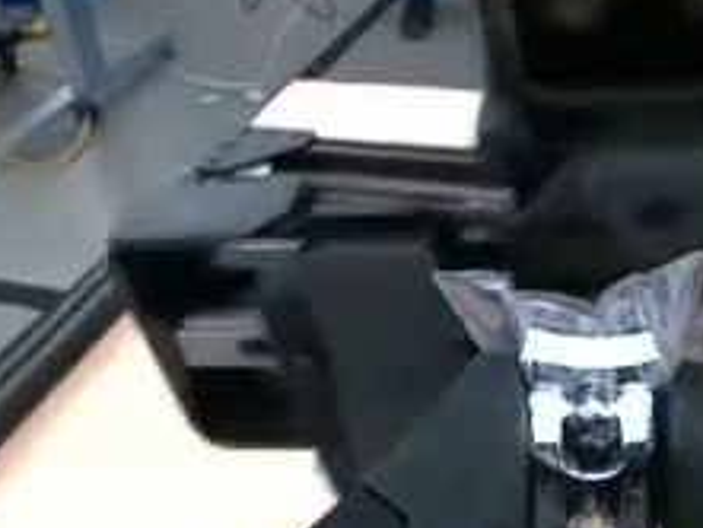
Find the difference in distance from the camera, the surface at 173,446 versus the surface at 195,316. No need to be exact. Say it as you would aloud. thirty-three centimetres
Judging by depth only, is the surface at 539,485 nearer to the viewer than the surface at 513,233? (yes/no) yes
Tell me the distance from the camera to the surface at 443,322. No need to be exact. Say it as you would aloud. fifteen centimetres
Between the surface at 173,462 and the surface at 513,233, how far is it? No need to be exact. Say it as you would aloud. thirty-six centimetres
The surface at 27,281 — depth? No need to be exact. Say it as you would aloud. two hundred thirty-two centimetres
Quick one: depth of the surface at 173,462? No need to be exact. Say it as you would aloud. fifty centimetres
